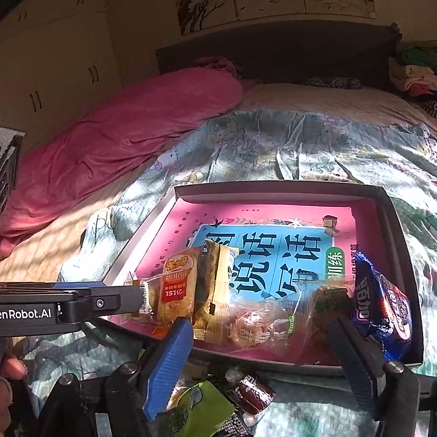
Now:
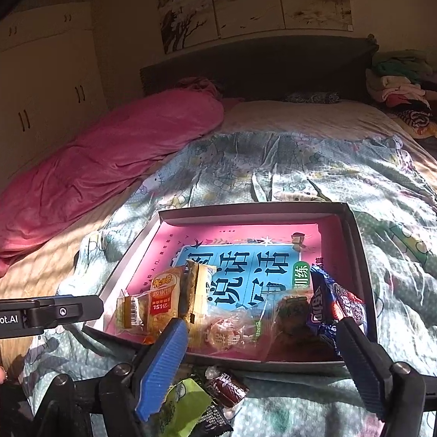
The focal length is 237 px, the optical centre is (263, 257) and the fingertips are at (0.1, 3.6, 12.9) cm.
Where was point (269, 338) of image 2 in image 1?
[303, 336]
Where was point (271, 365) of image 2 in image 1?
[304, 368]
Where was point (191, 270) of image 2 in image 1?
[210, 251]
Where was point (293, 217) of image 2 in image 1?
[324, 199]
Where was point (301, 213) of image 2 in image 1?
[332, 194]
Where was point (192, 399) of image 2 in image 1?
[209, 406]
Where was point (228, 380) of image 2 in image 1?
[253, 384]
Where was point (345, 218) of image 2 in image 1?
[380, 203]
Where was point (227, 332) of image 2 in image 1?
[255, 328]
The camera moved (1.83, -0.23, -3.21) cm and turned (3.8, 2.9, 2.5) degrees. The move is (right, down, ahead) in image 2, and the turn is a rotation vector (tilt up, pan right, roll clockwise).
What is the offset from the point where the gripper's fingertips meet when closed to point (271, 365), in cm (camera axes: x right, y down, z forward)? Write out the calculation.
In image 1: (304, 368)
Lens distortion: too large to triangulate
Depth by eye ≈ 17.2 cm
Right of the camera ≈ 0.6 cm
Down from the camera ≈ 8.5 cm
Offset = (right, down, depth) - fingertips = (0.6, 8.5, 17.2) - (0.1, 3.6, 12.9) = (0.5, 4.9, 4.3) cm
Would the fingertips close on that exact spot? no
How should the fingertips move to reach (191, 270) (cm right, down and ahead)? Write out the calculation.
In image 1: (210, 251)
Lens distortion: small
With the camera's turn undone = (210, 251) rotated by (-3.8, -2.9, -2.5) degrees = (197, 269)
Shift in x = 197 - 191 = 6 px, too small to triangulate
Depth by eye ≈ 25.8 cm
Right of the camera ≈ -8.2 cm
Down from the camera ≈ 1.4 cm
Offset = (right, down, depth) - fingertips = (-8.2, 1.4, 25.8) - (0.1, 3.6, 12.9) = (-8.3, -2.2, 12.9) cm
Would the fingertips close on that exact spot? no
